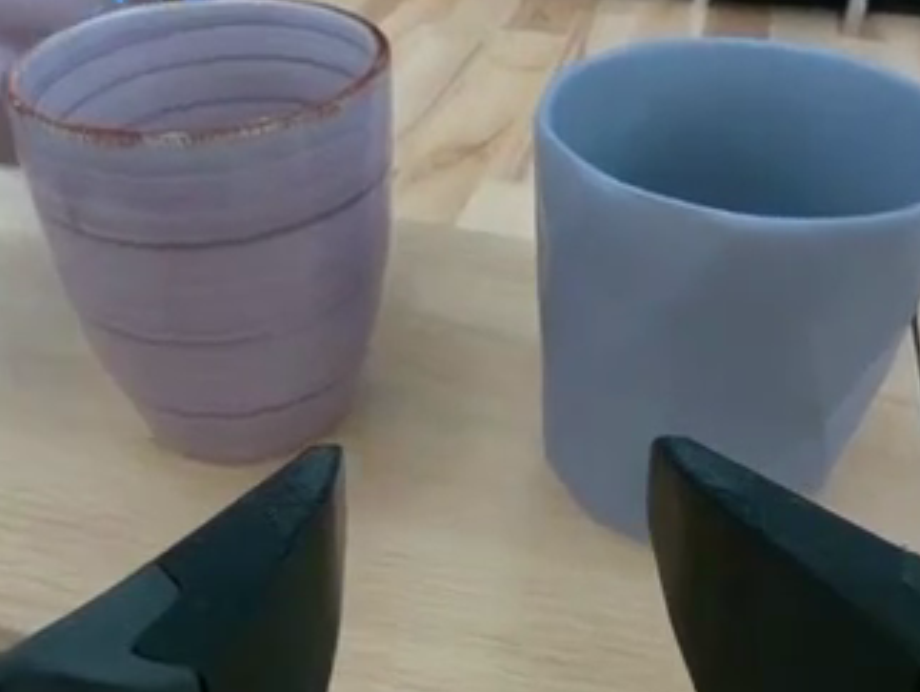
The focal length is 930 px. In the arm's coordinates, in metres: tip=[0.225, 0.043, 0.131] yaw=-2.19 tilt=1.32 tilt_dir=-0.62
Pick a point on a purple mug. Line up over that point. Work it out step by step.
Purple mug: pixel (198, 107)
Where the gripper would land: below the image
Offset right in the image ≈ -0.067 m
Offset up in the image ≈ 0.159 m
Image right, in the arm's axes = (cos(yaw), sin(yaw)) = (cos(-2.19), sin(-2.19)) = (-0.580, -0.814)
Image up, in the arm's axes = (-sin(yaw), cos(yaw)) = (0.814, -0.580)
Move = offset right × image right + offset up × image up = -0.067 × (-0.580, -0.814) + 0.159 × (0.814, -0.580) = (0.168, -0.038) m
Target = tip + move = (0.225, 0.043) + (0.168, -0.038) = (0.393, 0.005) m
Length of the move = √(0.168² + (-0.038)²) = 0.172 m
Lined up to begin with (within 0.02 m)? 0.172 ≥ 0.02, so no
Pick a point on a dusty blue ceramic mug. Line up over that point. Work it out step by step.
Dusty blue ceramic mug: pixel (761, 170)
Where the gripper would land: below the image
Offset right in the image ≈ 0.080 m
Offset up in the image ≈ 0.136 m
Image right, in the arm's axes = (cos(yaw), sin(yaw)) = (cos(-2.19), sin(-2.19)) = (-0.580, -0.814)
Image up, in the arm's axes = (-sin(yaw), cos(yaw)) = (0.814, -0.580)
Move = offset right × image right + offset up × image up = 0.080 × (-0.580, -0.814) + 0.136 × (0.814, -0.580) = (0.064, -0.144) m
Target = tip + move = (0.225, 0.043) + (0.064, -0.144) = (0.289, -0.101) m
Length of the move = √(0.064² + (-0.144)²) = 0.158 m
Lined up to begin with (within 0.02 m)? 0.158 ≥ 0.02, so no
